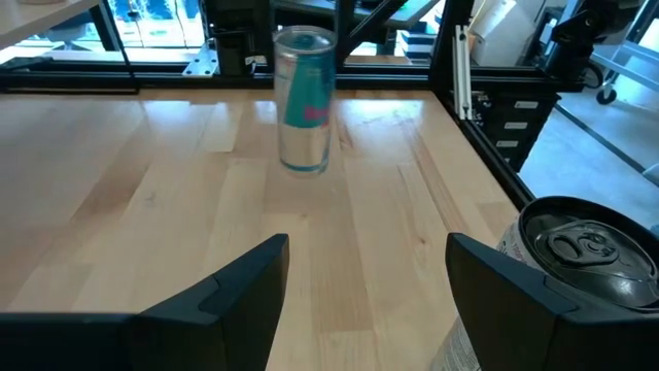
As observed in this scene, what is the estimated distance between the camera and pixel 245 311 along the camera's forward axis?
0.226 ft

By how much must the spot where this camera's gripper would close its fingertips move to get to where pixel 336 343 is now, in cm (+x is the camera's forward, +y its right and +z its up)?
(13.6, -0.7, -9.5)

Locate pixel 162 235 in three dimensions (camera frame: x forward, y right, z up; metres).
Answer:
(0.315, -0.162, -0.044)

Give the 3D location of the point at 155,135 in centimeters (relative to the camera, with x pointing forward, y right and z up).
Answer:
(44.6, -23.7, 7.2)

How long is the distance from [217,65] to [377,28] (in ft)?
0.915

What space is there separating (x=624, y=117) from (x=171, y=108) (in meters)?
3.047

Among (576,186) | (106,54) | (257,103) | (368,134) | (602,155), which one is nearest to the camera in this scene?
(368,134)

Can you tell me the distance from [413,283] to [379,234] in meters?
0.061

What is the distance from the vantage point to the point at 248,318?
0.070 metres

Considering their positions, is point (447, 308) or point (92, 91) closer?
point (447, 308)

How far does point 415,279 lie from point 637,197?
2.072 meters

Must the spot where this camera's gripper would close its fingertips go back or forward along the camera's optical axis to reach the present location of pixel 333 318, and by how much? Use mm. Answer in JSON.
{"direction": "forward", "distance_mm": 151}

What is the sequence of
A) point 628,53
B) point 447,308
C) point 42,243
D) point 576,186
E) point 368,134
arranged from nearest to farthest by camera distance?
point 447,308, point 42,243, point 368,134, point 576,186, point 628,53

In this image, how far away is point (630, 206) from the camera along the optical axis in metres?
1.648

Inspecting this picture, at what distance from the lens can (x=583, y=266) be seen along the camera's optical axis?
0.391ft

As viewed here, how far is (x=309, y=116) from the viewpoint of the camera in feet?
0.989

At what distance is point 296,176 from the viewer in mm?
393

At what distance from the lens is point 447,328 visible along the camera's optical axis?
0.851 feet

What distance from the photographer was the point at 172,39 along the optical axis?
285.0 centimetres

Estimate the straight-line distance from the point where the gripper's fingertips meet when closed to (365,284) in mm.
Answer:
188

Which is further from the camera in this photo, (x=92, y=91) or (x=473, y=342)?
(x=92, y=91)

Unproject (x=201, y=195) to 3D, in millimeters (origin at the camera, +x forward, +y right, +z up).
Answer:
(360, -142, -7)

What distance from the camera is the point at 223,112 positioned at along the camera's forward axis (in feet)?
1.638

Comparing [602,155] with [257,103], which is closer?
[257,103]

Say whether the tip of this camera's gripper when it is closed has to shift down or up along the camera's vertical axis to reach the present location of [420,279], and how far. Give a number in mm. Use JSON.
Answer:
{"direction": "down", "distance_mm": 61}

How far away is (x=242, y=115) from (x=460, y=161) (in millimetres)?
317

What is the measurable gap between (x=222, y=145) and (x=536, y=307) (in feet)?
1.382
